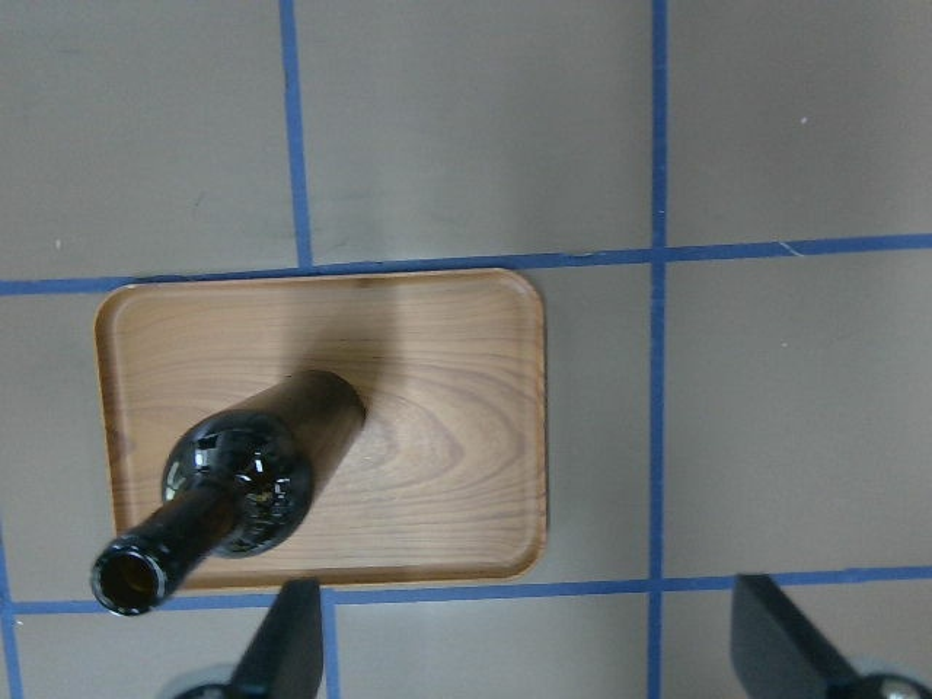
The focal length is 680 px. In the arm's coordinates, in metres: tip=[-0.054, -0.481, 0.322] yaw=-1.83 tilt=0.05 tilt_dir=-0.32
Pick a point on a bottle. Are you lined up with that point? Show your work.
Bottle: at (243, 472)
Going straight down, the gripper lands at: (490, 402)
Offset right in the image ≈ -0.117 m
Offset up in the image ≈ -0.006 m
Image right, in the arm's axes = (cos(yaw), sin(yaw)) = (cos(-1.83), sin(-1.83)) = (-0.256, -0.967)
Image up, in the arm's axes = (-sin(yaw), cos(yaw)) = (0.967, -0.256)
Move = offset right × image right + offset up × image up = -0.117 × (-0.256, -0.967) + (-0.006) × (0.967, -0.256) = (0.024, 0.115) m
New position = tip + move = (-0.054, -0.481) + (0.024, 0.115) = (-0.030, -0.366) m
Length of the move = √(0.024² + 0.115²) = 0.117 m
Lined up (within 0.02 m)? 0.117 ≥ 0.02, so no
